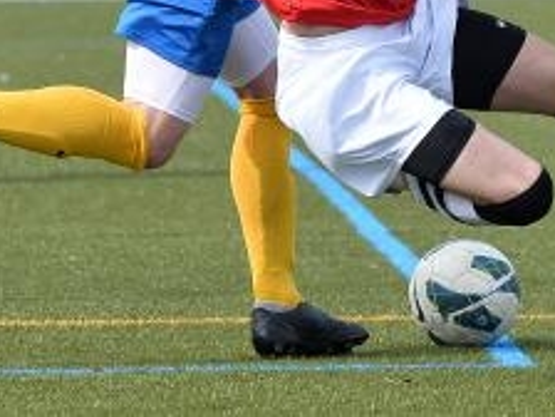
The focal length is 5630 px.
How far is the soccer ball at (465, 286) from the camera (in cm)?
1332.0
